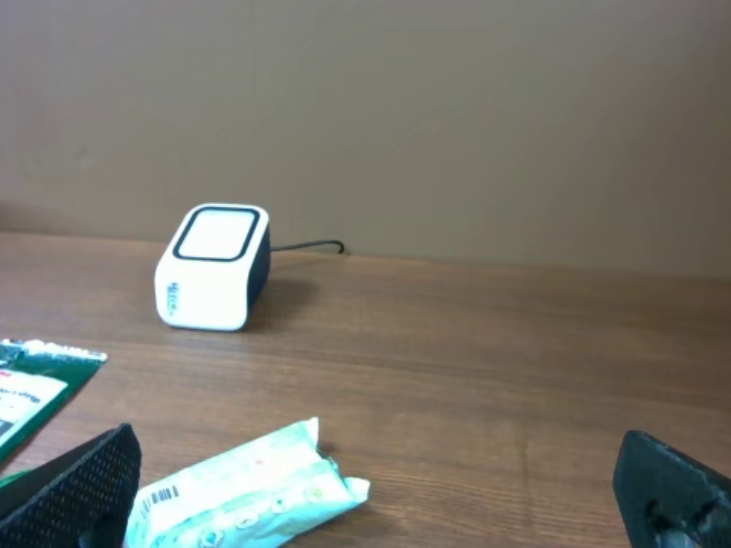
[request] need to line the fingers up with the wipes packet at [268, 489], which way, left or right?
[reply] left
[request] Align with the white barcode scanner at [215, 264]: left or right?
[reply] left
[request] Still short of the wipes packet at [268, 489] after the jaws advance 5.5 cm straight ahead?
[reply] yes
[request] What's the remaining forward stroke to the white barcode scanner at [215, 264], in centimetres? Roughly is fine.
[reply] 34 cm
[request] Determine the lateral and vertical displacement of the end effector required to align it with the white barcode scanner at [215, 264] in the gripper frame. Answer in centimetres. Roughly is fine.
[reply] left by 15 cm and down by 11 cm
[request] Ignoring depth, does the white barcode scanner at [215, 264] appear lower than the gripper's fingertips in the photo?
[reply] no
